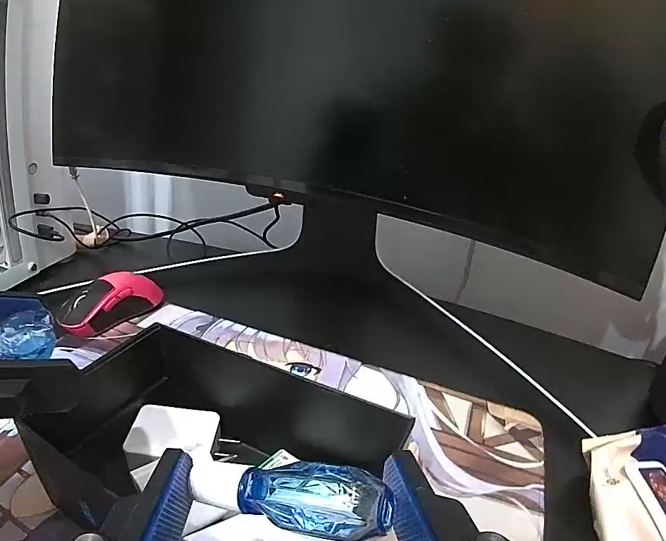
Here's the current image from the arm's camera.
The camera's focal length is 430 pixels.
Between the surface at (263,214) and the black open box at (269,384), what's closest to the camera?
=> the black open box at (269,384)
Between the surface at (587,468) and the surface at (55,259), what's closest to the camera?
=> the surface at (587,468)
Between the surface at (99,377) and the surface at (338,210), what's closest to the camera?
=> the surface at (99,377)
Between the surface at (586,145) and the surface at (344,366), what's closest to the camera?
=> the surface at (586,145)
